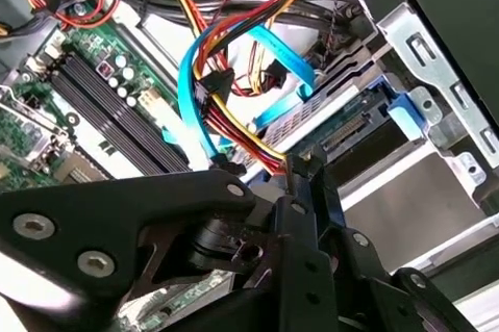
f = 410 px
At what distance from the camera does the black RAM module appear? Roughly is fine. 307 mm.
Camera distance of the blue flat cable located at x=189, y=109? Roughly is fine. 150 mm.
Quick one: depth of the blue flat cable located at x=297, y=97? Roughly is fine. 233 mm.
